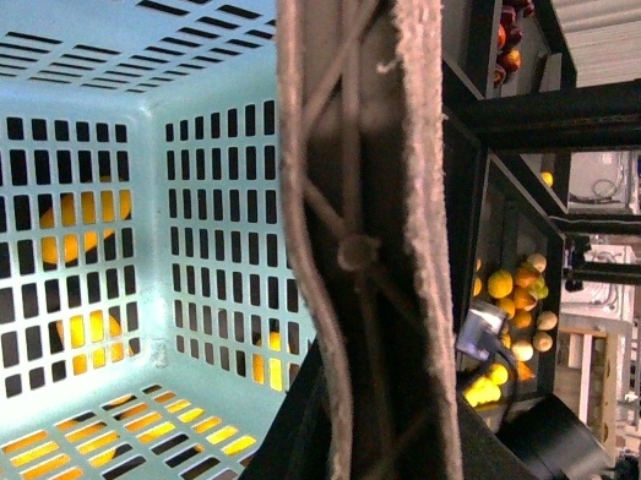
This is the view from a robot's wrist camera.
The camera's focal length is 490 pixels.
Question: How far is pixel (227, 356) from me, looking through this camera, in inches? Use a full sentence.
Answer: The z-distance from the camera to pixel (227, 356) is 12.8 in.

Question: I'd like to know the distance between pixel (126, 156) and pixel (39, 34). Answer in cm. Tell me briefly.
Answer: Straight-line distance, pixel (126, 156) to pixel (39, 34): 13.8 cm.

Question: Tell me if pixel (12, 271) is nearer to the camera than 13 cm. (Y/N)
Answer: N.

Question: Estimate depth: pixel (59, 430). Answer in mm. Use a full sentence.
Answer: The estimated depth of pixel (59, 430) from the camera is 298 mm.

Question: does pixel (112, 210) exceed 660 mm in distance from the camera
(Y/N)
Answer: N.

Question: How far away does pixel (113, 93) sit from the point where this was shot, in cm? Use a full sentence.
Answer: The z-distance from the camera to pixel (113, 93) is 30.7 cm.

